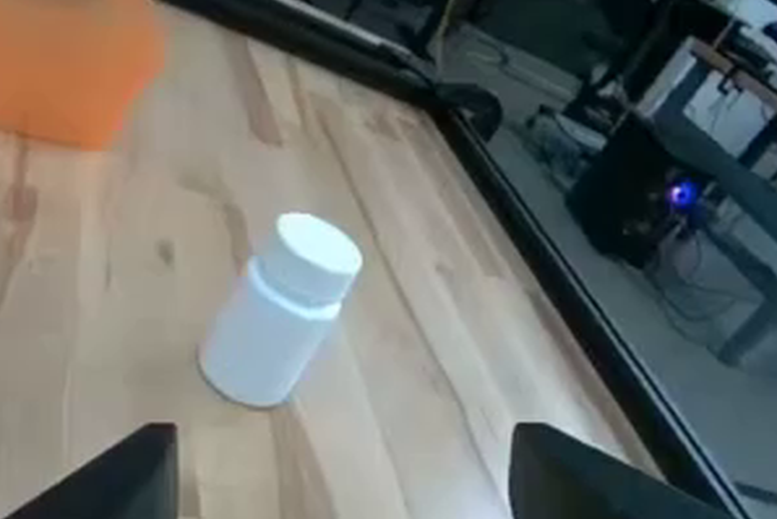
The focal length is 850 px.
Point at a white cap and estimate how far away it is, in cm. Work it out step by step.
Location: (308, 259)
Edges: (272, 239), (351, 284)
Size in the image = √((351 - 272)² + (284 - 239)²) = 91 px
True size ≈ 3.3 cm
Distance = focal length × true size / size in the image = 850 × 3.3 / 91 = 30.8 cm
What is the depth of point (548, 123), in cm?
398.4
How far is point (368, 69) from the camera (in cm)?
75.0
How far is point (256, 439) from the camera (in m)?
0.323
